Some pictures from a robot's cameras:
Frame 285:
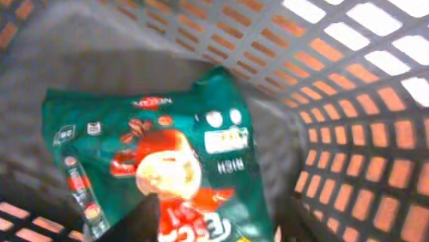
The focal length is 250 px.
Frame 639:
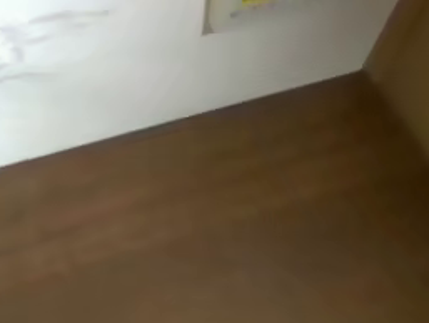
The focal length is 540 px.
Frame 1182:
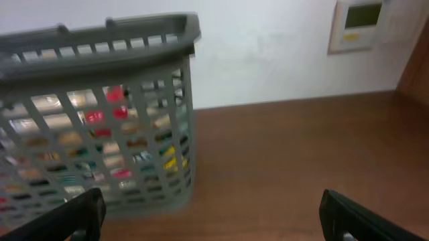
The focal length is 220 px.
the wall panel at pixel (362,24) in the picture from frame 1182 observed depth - 0.552 metres
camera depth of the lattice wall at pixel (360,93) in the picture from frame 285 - 0.209 metres
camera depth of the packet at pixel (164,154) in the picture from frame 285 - 0.195 metres
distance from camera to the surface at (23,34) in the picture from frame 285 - 0.261 metres
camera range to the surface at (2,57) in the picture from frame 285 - 0.255 metres
